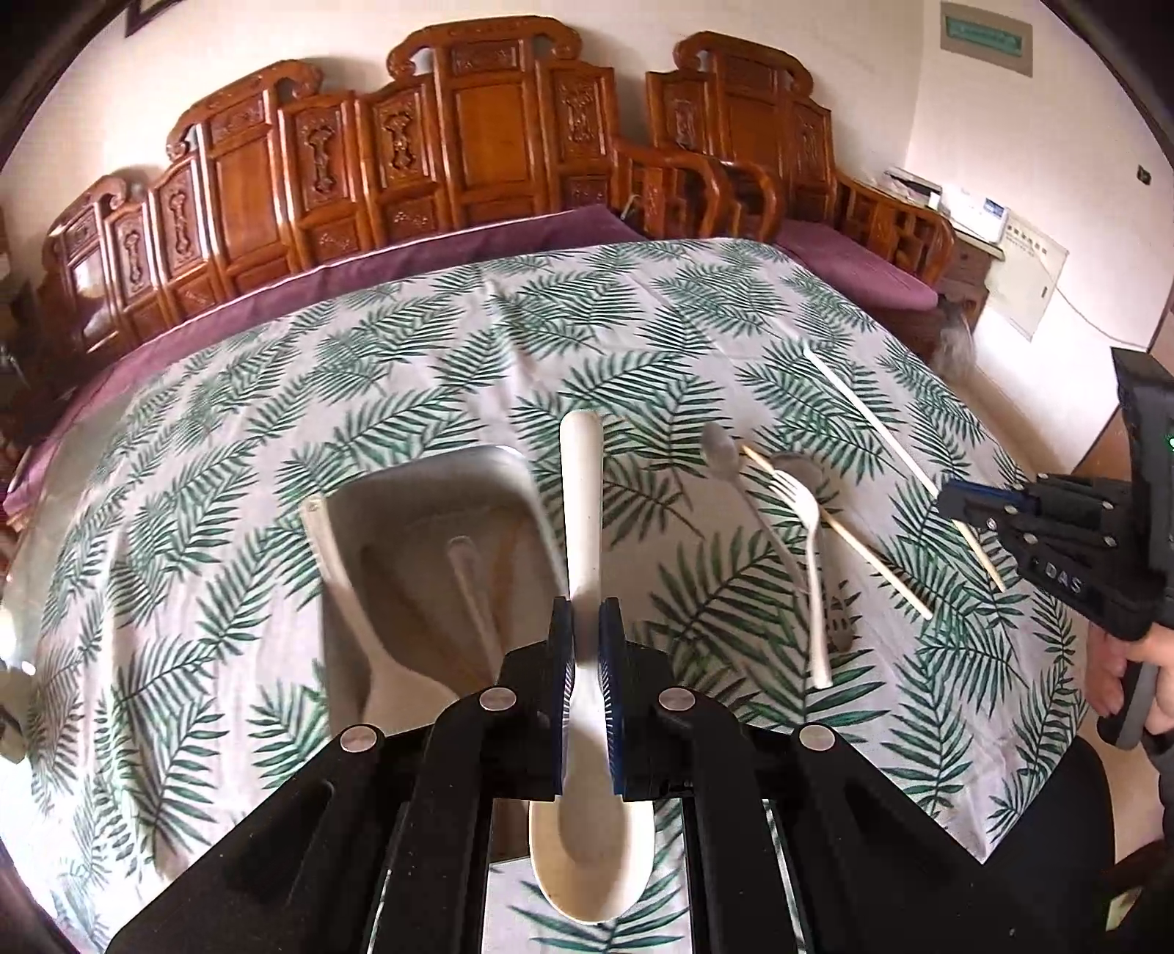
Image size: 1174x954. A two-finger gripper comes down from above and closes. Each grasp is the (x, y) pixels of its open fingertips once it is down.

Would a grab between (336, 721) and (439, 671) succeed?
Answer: No

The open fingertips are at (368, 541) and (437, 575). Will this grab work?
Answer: No

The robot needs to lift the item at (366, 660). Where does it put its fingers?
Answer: [[296, 586], [404, 575]]

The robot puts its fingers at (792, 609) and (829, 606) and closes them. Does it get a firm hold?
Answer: Yes

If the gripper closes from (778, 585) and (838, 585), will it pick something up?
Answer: Yes

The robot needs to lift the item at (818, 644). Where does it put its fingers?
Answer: [[789, 575], [826, 574]]

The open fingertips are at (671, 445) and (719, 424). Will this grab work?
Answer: No

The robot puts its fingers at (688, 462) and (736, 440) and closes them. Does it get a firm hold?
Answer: Yes

